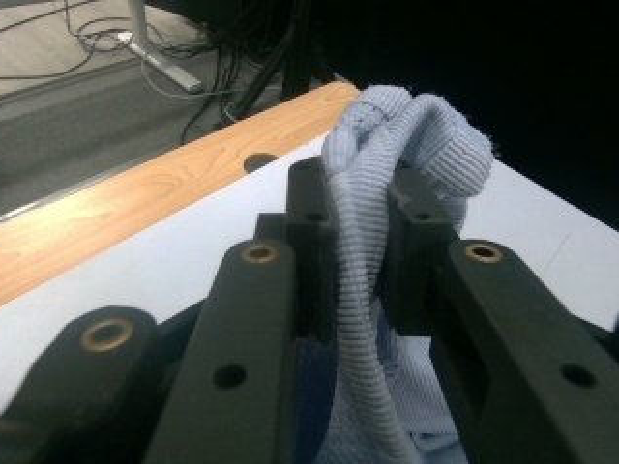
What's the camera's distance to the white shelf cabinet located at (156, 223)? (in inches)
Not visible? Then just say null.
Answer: null
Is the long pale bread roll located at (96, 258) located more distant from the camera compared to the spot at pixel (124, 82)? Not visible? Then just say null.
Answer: null
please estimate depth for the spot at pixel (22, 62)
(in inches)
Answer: Roughly 64.4 in
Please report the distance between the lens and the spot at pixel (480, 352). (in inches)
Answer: Roughly 2.6 in
